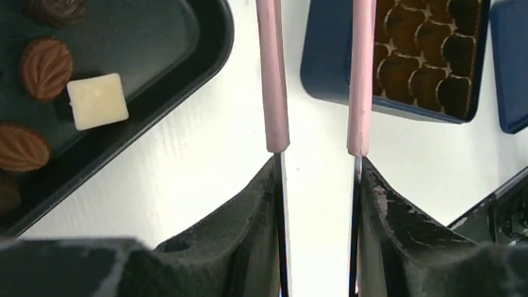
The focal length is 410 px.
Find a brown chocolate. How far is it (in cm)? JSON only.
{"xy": [10, 146], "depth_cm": 20.1}
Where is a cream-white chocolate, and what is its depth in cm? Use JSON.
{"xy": [99, 108], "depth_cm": 22.5}
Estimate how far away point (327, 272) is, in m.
0.368
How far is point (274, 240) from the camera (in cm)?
9.8
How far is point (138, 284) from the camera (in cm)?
3.4
